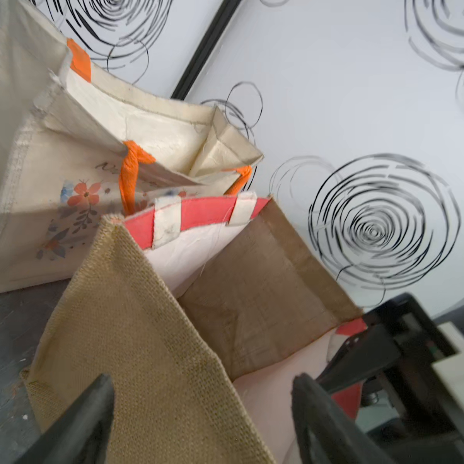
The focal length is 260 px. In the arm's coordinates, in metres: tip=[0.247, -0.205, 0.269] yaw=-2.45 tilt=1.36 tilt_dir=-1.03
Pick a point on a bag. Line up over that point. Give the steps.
Bag: at (72, 129)
Going straight down, the gripper lands: below the image
Gap right in the image ≈ -0.101 m
Gap up in the image ≈ 0.172 m
Image right, in the arm's axes = (cos(yaw), sin(yaw)) = (cos(-2.45), sin(-2.45)) = (-0.770, -0.638)
Image up, in the arm's axes = (-sin(yaw), cos(yaw)) = (0.638, -0.770)
Move = gap right × image right + gap up × image up = -0.101 × (-0.770, -0.638) + 0.172 × (0.638, -0.770) = (0.188, -0.068) m
New position = tip + move = (0.247, -0.205) + (0.188, -0.068) = (0.435, -0.273) m
Distance to move = √(0.188² + (-0.068)²) = 0.200 m
Lined up before the move (within 0.02 m)? 0.200 ≥ 0.02, so no
